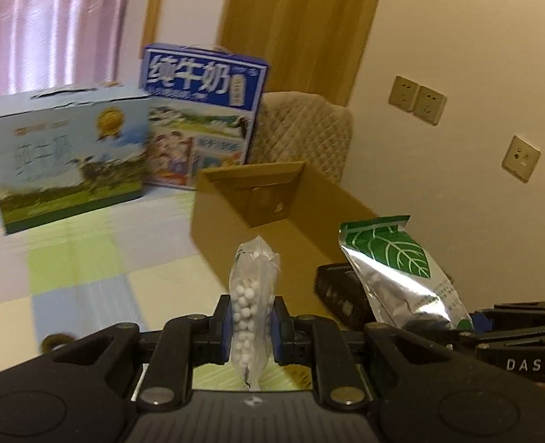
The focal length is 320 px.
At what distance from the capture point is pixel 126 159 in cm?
51.1

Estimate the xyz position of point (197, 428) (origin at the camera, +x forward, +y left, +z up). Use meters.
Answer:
(0.049, 0.013, -0.038)

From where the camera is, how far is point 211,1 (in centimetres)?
58.7

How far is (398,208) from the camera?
36.51 inches

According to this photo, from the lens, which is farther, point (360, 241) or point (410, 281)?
point (360, 241)

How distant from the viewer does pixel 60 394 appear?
0.163ft

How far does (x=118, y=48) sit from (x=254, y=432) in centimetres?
144.8

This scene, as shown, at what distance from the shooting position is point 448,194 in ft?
2.619

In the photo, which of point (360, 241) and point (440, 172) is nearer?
point (360, 241)

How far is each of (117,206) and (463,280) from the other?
35.01 inches

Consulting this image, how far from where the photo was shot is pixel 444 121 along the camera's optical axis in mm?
759

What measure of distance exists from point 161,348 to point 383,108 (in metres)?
0.966

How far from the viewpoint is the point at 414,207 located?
88.5 cm

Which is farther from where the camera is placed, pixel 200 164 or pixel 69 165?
pixel 200 164

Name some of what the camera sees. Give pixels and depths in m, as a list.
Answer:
- chequered cloth (89, 268): 0.409 m
- cardboard box (219, 212): 0.422 m
- pouch (393, 268): 0.212 m

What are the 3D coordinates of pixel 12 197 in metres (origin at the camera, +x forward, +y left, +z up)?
(0.376, 0.395, 0.038)

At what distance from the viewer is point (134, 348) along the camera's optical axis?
0.277 ft

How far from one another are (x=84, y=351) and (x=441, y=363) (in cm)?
9.5
